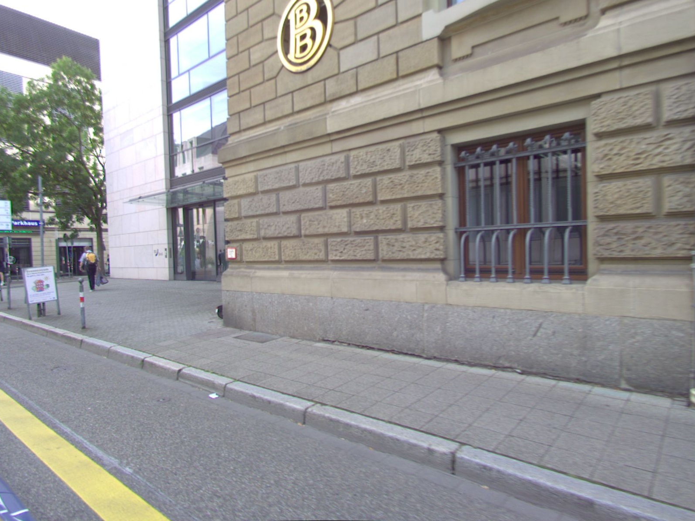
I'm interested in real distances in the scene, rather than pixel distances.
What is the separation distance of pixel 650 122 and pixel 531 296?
187 cm

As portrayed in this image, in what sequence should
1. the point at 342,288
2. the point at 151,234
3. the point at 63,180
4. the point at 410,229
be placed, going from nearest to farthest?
the point at 410,229
the point at 342,288
the point at 151,234
the point at 63,180

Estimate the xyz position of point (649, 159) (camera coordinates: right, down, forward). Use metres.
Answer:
(2.70, -0.88, 4.00)

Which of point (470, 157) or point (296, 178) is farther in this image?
point (296, 178)

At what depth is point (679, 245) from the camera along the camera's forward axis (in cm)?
390

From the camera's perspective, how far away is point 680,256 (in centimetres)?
394

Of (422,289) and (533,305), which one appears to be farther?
(422,289)

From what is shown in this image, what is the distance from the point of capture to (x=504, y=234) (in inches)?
198

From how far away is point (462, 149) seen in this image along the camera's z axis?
5509mm

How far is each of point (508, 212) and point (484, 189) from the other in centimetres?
45

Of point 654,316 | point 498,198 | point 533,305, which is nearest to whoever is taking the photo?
point 654,316

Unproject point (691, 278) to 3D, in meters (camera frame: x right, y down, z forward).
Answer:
(2.92, 0.15, 3.82)

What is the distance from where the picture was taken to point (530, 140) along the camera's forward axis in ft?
15.6

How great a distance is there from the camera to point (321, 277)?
650cm

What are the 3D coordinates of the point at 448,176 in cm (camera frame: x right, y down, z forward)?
(121, -98, 525)

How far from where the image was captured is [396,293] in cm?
562

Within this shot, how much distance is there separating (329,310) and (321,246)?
3.08 feet

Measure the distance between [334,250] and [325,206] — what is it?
674 millimetres

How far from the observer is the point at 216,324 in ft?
26.9

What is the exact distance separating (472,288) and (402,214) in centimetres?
130

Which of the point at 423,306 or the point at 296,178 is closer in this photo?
the point at 423,306

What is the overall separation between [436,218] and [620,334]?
222 centimetres

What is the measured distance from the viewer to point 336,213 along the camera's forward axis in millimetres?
6310
